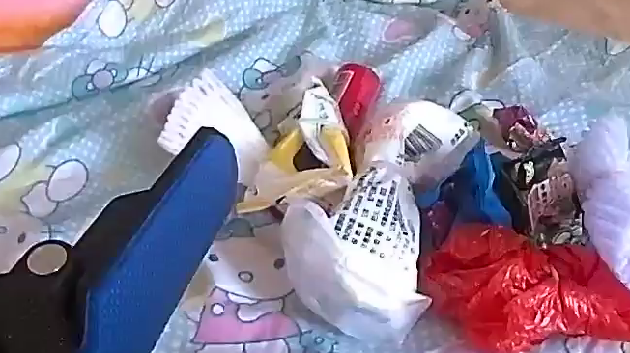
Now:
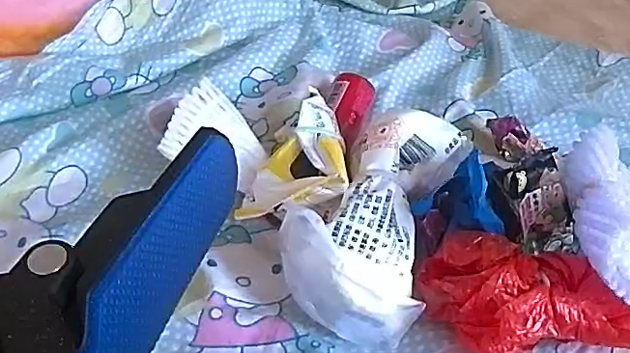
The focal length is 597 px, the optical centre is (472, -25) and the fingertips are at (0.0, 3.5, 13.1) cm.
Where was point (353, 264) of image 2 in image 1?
[357, 258]
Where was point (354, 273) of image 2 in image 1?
[357, 267]
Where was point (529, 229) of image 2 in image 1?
[538, 221]
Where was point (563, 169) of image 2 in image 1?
[572, 159]
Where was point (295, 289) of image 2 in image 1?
[298, 285]
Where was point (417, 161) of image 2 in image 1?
[423, 152]
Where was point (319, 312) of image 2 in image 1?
[322, 308]
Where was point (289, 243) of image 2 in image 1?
[291, 237]
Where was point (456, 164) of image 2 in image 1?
[462, 155]
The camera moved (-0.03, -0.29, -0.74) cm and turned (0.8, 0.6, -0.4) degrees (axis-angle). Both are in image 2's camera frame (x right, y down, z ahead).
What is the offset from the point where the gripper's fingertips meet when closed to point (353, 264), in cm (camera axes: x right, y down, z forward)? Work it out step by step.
Same point in image 1: (357, 258)
Lens distortion: too large to triangulate
Depth by eye ~ 25.1 cm
Right of the camera ~ -5.6 cm
Down from the camera ~ 13.6 cm
Offset = (right, down, depth) - fingertips = (-5.6, 13.6, 25.1) - (0.0, 3.5, 13.1) = (-5.6, 10.1, 12.0) cm
Between the fingers? no
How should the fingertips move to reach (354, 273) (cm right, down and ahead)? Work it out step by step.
Same point in image 1: (357, 267)
Lens distortion: too large to triangulate
Depth by eye ~ 24.8 cm
Right of the camera ~ -5.5 cm
Down from the camera ~ 13.9 cm
Offset = (right, down, depth) - fingertips = (-5.5, 13.9, 24.8) - (0.0, 3.5, 13.1) = (-5.5, 10.4, 11.7) cm
Between the fingers? no
